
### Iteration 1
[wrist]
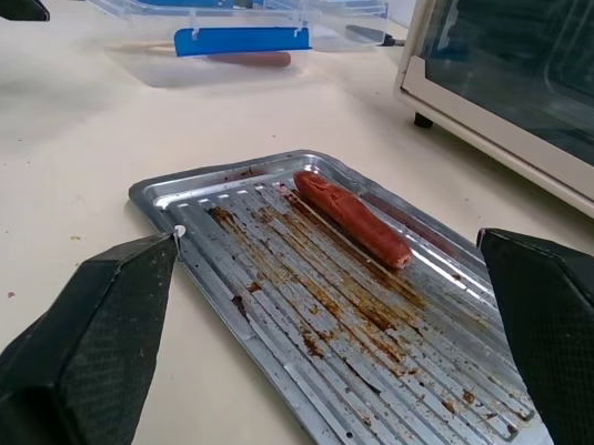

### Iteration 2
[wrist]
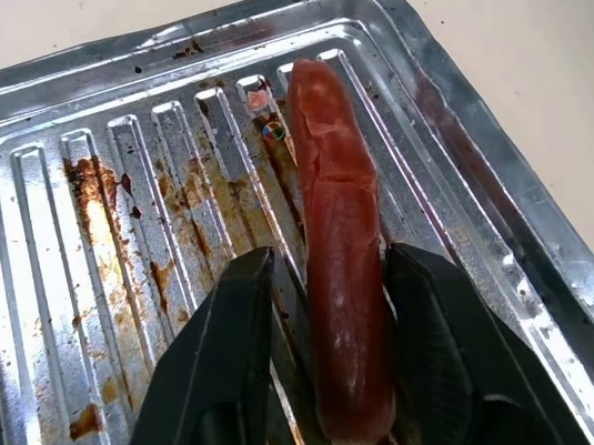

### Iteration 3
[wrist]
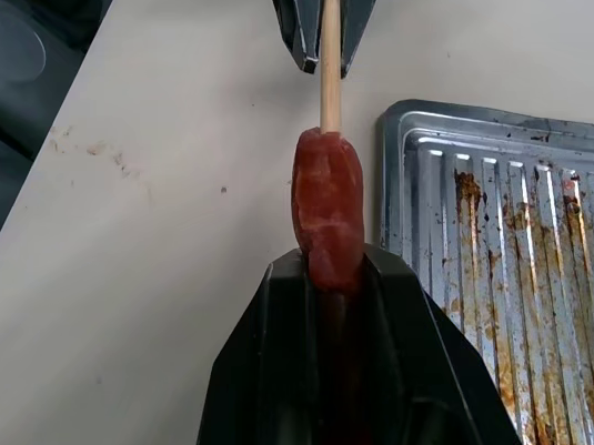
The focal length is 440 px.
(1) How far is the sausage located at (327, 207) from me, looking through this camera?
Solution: Estimated at 8.4 cm.
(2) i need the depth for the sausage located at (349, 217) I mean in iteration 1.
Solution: I'd estimate 25.3 cm.
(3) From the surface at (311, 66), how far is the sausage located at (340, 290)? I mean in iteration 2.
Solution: Close to 6.2 cm.
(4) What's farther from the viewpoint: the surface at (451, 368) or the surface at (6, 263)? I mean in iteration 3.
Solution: The surface at (6, 263) is farther.
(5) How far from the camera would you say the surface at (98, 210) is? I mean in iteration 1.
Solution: That's 24.7 cm.
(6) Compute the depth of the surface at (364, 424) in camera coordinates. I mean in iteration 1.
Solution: Roughly 15.7 cm.
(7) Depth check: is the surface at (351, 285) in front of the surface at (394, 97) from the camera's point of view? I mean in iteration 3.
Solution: yes
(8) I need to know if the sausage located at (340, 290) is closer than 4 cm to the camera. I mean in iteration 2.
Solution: no
